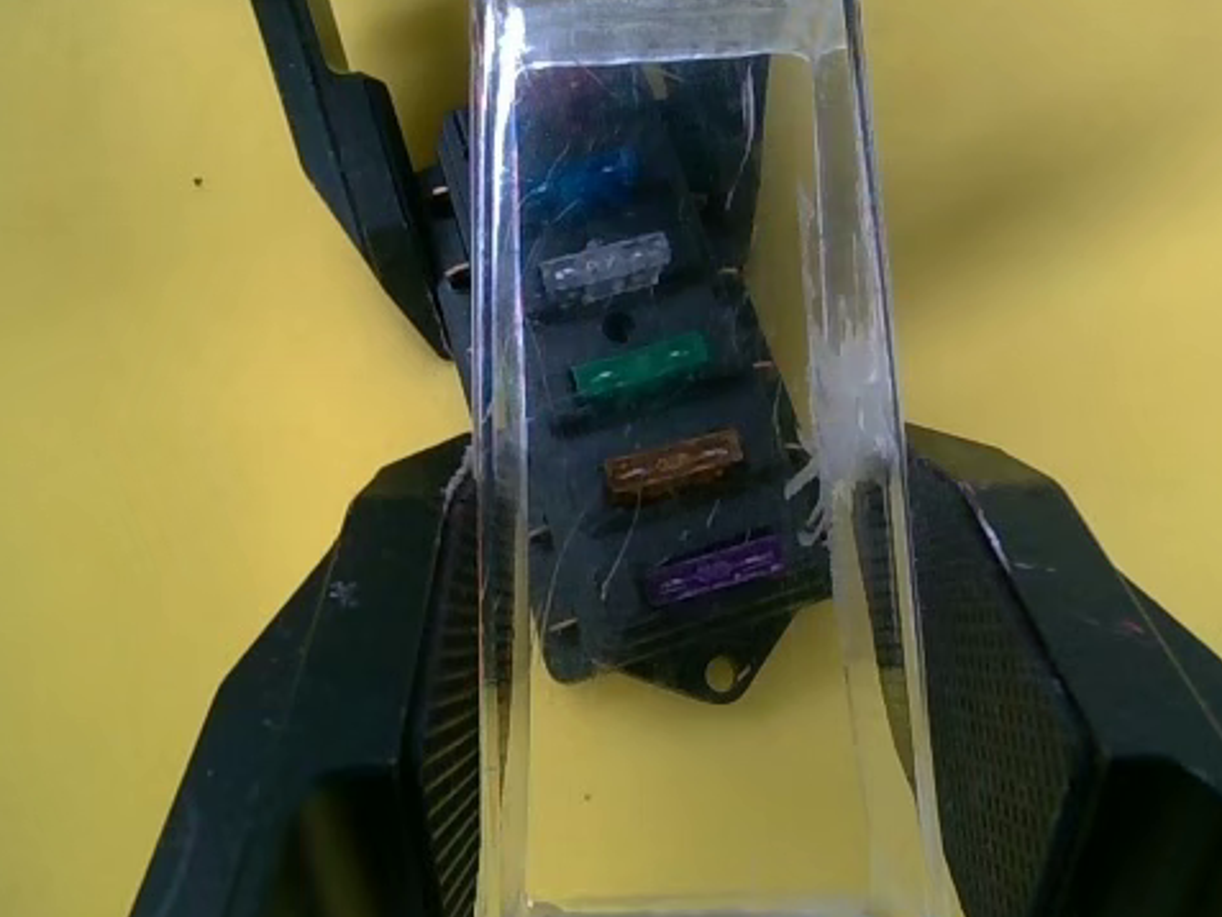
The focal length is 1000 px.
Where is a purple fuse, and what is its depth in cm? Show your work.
Location: (749, 562)
Edge pixels: (648, 589), (779, 551)
Size in pixels = sqrt((779 - 648)^2 + (589 - 551)^2) = 136 px
Actual size ≈ 1.6 cm
Distance from the camera = focal length * actual size / size in pixels = 1000 * 1.6 / 136 = 11.8 cm
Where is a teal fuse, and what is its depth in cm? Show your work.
Location: (680, 357)
Edge pixels: (576, 391), (709, 351)
Size in pixels = sqrt((709 - 576)^2 + (391 - 351)^2) = 139 px
Actual size ≈ 1.6 cm
Distance from the camera = focal length * actual size / size in pixels = 1000 * 1.6 / 139 = 11.5 cm
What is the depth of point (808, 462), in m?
0.106
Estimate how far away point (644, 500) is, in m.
0.112
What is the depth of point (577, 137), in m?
0.108
